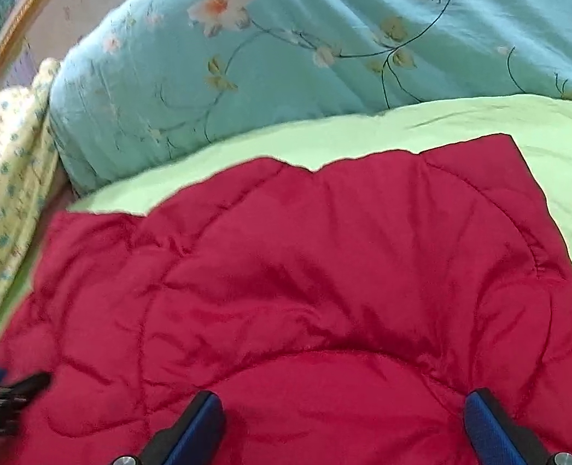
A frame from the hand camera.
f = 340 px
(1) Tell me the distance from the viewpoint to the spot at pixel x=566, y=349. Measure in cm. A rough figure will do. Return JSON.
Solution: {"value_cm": 8}
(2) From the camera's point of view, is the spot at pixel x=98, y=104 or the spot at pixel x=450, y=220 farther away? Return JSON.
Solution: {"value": "spot at pixel x=98, y=104"}
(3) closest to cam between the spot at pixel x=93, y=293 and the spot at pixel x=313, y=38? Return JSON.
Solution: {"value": "spot at pixel x=93, y=293"}
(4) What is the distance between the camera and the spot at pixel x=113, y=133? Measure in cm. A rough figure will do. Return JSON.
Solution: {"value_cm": 57}
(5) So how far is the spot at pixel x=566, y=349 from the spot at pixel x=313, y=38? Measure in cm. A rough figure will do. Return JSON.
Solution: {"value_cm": 43}
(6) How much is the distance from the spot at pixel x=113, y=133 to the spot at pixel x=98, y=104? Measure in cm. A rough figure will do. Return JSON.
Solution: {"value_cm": 7}
